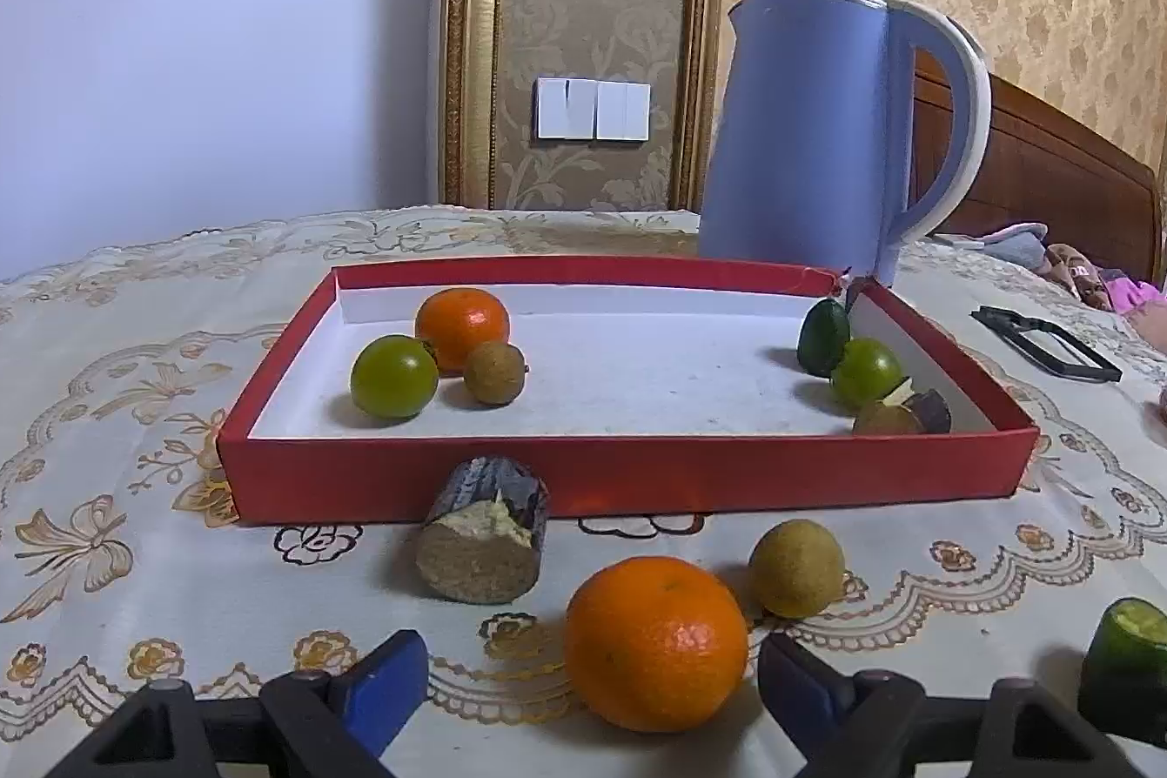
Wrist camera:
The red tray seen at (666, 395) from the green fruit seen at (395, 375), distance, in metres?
Around 0.121 metres.
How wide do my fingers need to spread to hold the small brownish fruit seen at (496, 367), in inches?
About 1.0 inches across.
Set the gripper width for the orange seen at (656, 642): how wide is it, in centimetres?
About 4.3 centimetres across.
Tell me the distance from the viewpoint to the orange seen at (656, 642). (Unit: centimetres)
It's 13.5 centimetres away.
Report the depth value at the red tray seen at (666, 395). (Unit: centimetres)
That's 29.4 centimetres.
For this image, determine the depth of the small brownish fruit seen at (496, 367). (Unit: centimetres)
About 26.2 centimetres from the camera.
